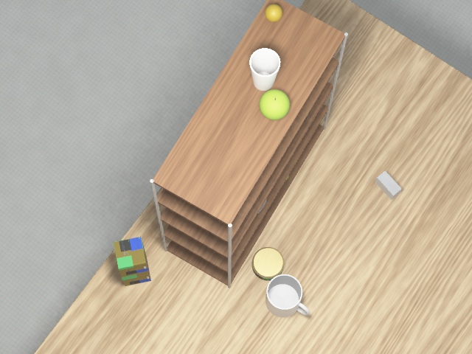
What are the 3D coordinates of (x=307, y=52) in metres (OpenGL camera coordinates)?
(0.159, 0.278, -2.686)

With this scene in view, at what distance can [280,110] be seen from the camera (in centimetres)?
258.8

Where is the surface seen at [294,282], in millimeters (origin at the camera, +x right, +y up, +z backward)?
(152, -274, -3108)

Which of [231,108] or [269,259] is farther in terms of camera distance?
[269,259]

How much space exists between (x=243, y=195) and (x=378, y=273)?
73.5 cm

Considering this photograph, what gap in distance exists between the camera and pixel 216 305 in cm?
316.1

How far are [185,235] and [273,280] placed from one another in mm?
259

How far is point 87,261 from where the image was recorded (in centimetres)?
398.3

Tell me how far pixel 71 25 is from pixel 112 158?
1.695 ft

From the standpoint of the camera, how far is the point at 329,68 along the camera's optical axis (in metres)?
2.843

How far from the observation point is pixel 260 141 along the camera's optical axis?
262.4 cm

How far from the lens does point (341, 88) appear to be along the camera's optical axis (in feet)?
10.968

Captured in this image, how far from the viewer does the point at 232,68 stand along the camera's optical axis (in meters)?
2.674

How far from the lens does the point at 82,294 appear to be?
10.389ft

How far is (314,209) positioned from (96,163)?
109.6 cm

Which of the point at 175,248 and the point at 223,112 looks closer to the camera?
the point at 223,112

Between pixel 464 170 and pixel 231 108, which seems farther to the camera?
pixel 464 170
